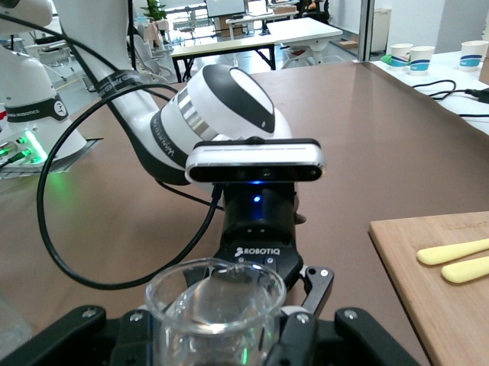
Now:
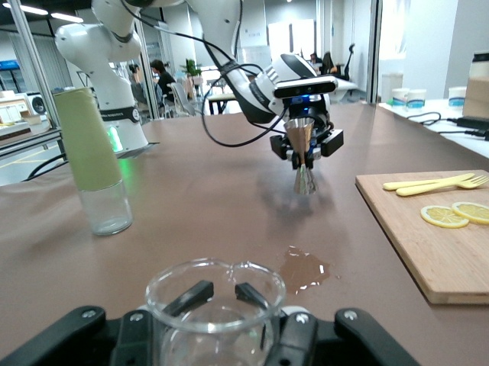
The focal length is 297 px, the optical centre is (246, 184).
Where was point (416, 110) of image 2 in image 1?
[420, 72]
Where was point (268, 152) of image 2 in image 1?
hidden
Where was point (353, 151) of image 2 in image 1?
[354, 155]
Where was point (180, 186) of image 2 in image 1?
[118, 238]
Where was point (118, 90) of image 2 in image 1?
[24, 78]
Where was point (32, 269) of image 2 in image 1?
out of view
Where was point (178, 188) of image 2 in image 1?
[114, 244]
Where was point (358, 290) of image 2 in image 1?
out of view
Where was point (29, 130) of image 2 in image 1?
out of view
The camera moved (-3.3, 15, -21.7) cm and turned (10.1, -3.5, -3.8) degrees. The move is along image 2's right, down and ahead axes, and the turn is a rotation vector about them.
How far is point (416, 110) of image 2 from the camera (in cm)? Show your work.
In image 1: (420, 72)
Lens distortion: small
Corrected for the turn = (420, 72) rotated by (-10.1, 3.5, 3.8) degrees = (442, 138)
Shift in y = 138 − 110 = 28 px
Pixels from centre = 138 − 184 = -46 px
Depth = (focal length × move down − pixels from centre × move ahead) / shift = (297 × 15 − (-46) × (-21.7)) / 28 = (4455 − 998.2) / 28 = 3456.8 / 28 = 123.5 cm
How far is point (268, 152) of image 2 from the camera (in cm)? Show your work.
In image 1: hidden, so can't triangulate
Depth by eye ≈ 86.8 cm
